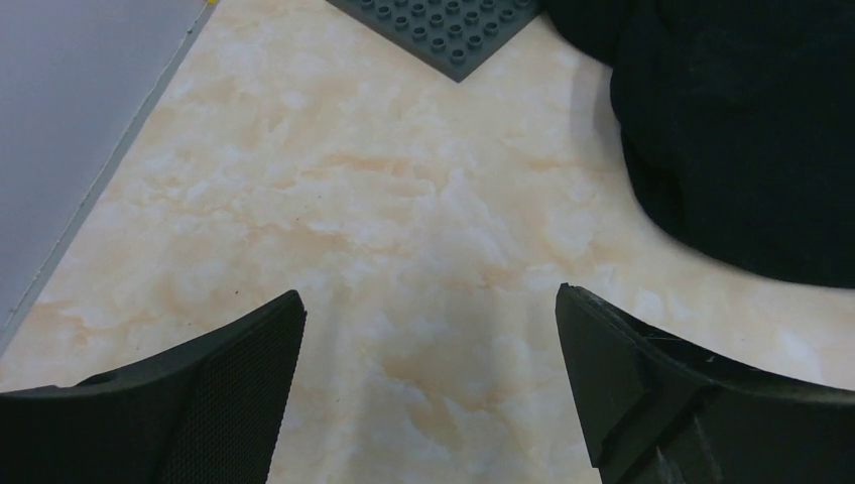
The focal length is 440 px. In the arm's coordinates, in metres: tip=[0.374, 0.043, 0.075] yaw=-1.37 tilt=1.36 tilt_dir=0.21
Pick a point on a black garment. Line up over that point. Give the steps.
Black garment: pixel (734, 73)
Spot straight below the gripper: (440, 345)
Gap right in the picture ≈ 0.138 m
Gap up in the picture ≈ 0.111 m
Picture right, in the arm's axes = (cos(yaw), sin(yaw)) = (cos(-1.37), sin(-1.37)) = (0.199, -0.980)
Picture up, in the arm's axes = (-sin(yaw), cos(yaw)) = (0.980, 0.199)
Move = gap right × picture right + gap up × picture up = 0.138 × (0.199, -0.980) + 0.111 × (0.980, 0.199) = (0.136, -0.113) m
Goal = tip + move = (0.374, 0.043) + (0.136, -0.113) = (0.510, -0.070) m
Distance to move = √(0.136² + (-0.113)²) = 0.177 m
Already lined up (within 0.02 m)? 0.177 ≥ 0.02, so no
